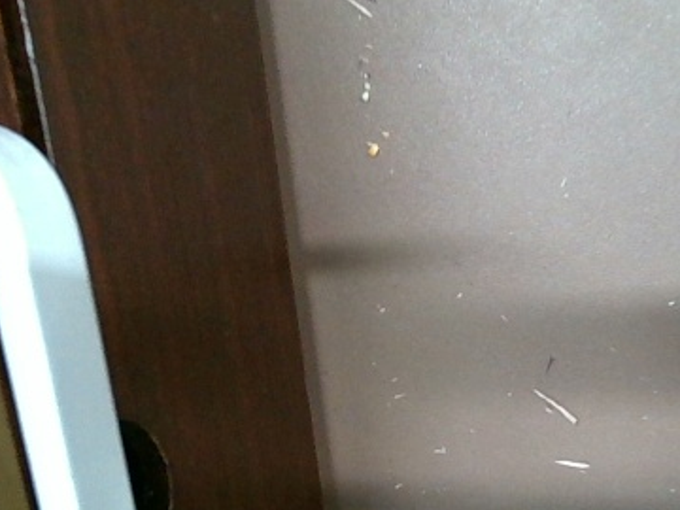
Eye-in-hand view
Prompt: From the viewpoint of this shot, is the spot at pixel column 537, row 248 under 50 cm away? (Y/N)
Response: Y

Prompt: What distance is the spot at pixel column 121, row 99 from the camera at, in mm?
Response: 178 mm

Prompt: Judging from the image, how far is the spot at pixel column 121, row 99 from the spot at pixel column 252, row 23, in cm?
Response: 8.3 cm

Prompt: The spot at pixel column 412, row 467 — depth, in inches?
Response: 10.2 in

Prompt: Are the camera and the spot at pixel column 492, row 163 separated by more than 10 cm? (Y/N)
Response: Y

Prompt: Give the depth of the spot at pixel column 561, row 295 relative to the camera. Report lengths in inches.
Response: 9.1 in

